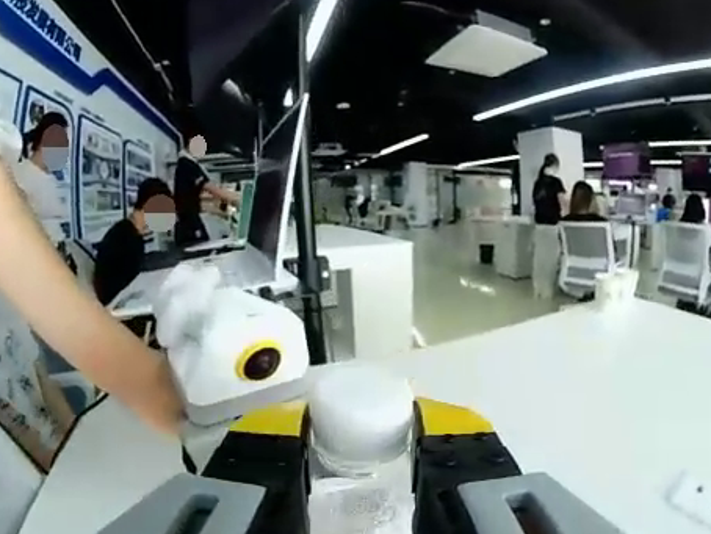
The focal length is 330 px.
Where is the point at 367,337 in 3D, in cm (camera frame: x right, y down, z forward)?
(7.1, 42.8, 197.2)

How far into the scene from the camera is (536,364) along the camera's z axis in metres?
0.44

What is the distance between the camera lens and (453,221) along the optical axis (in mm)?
5257

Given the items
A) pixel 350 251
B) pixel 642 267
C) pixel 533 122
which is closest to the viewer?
pixel 350 251

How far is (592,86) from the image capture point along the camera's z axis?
290.4cm

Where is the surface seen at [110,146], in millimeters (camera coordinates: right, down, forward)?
(-2360, -1137, 2367)

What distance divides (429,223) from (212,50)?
197.80 inches

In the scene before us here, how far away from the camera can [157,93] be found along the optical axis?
3.36m

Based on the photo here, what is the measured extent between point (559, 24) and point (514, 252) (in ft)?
9.04

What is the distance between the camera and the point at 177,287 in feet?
0.51

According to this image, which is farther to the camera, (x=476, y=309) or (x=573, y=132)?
(x=573, y=132)

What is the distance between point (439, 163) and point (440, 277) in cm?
209.3

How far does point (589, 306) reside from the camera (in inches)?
25.56

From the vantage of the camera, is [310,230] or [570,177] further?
[570,177]

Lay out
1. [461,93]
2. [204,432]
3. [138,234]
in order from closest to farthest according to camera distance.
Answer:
[204,432] → [138,234] → [461,93]

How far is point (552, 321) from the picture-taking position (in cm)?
59.7

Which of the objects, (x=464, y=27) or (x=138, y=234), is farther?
(x=464, y=27)

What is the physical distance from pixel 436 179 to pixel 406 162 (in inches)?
22.27

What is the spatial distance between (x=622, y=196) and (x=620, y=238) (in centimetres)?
41.6

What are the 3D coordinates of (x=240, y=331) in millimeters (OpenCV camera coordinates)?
(-55, 31, 150)

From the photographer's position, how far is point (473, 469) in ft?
0.22

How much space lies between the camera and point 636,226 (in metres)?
2.31

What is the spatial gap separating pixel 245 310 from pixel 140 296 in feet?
1.12
